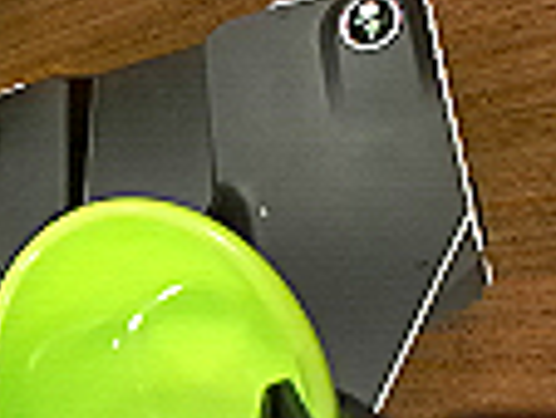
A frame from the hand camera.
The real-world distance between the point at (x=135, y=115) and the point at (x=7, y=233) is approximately 0.220 metres.
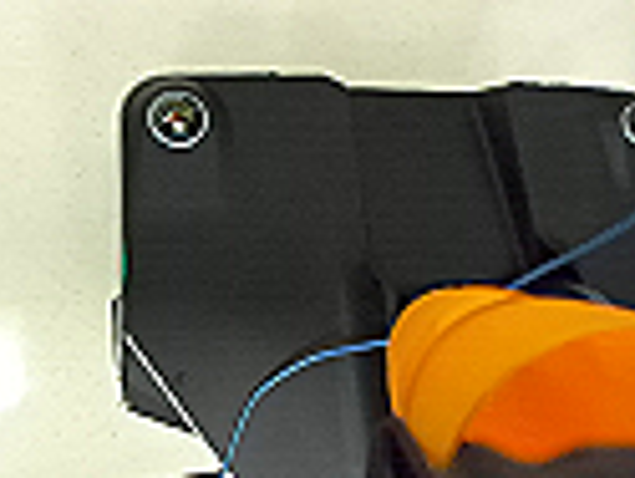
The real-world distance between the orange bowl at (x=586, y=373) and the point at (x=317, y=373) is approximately 0.263 metres.
